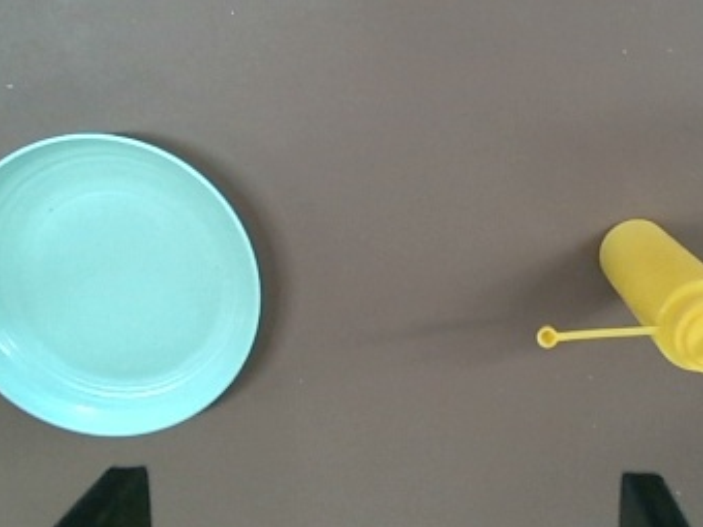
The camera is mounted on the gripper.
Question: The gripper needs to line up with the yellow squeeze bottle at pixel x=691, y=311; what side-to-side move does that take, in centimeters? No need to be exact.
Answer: 13 cm right, roughly.

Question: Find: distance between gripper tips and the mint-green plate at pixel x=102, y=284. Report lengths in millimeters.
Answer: approx 416 mm

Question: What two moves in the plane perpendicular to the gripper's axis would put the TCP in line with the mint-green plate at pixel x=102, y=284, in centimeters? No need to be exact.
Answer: The gripper should go 21 cm left and 4 cm down.

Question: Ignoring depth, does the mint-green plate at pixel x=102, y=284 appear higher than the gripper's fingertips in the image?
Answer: Yes.

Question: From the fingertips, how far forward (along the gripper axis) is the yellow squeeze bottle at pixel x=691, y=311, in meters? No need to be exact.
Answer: I'd say 0.22 m.

